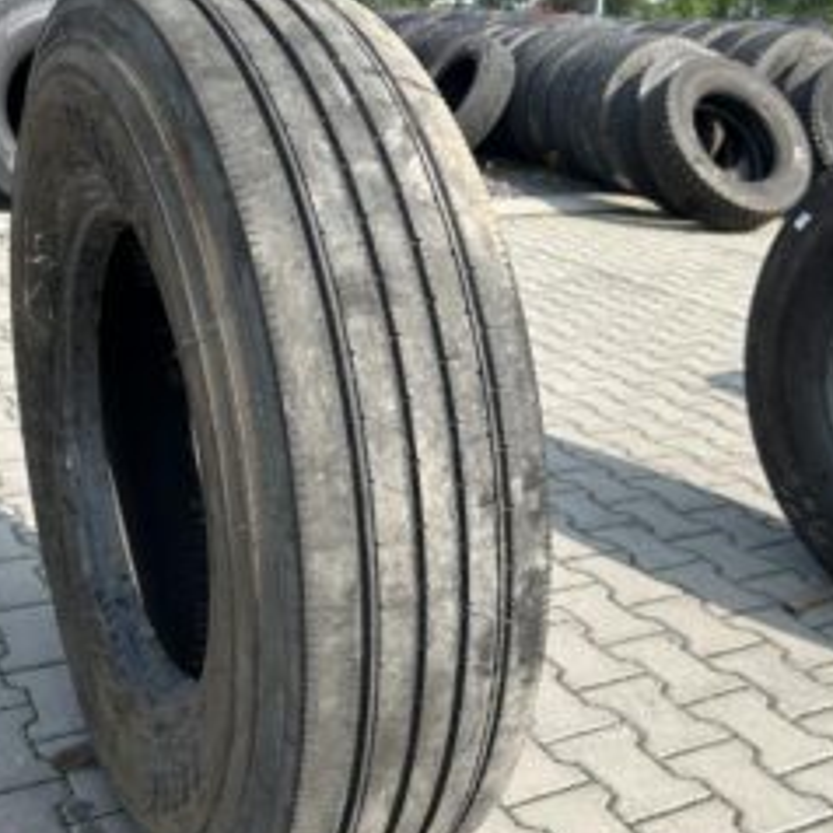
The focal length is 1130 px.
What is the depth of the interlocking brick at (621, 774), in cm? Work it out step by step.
Endpoints: (554, 746), (708, 796)
Real span ≈ 24.1 cm
Apparent span = √((708 - 554)² + (796 - 746)²) = 162 px
Distance from the camera = focal length · real span / apparent span = 1130 · 24.1 / 162 = 168.1 cm
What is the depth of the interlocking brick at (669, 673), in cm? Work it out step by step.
Endpoints: (610, 649), (744, 686)
Real span ≈ 24.3 cm
Apparent span = √((744 - 610)² + (686 - 649)²) = 139 px
Distance from the camera = focal length · real span / apparent span = 1130 · 24.3 / 139 = 197.5 cm
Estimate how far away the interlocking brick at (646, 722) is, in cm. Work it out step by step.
Endpoints: (581, 694), (728, 738)
Real span ≈ 24.8 cm
Apparent span = √((728 - 581)² + (738 - 694)²) = 153 px
Distance from the camera = focal length · real span / apparent span = 1130 · 24.8 / 153 = 183.2 cm
